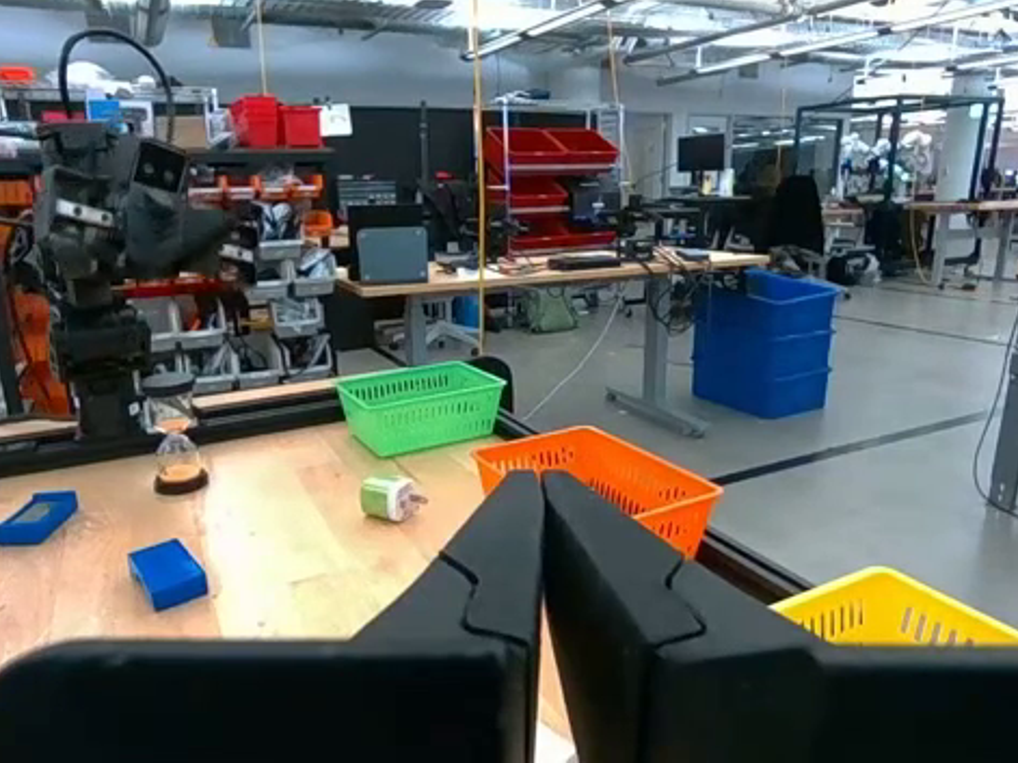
Measured end to end, the green tray is approximately 154 millimetres.
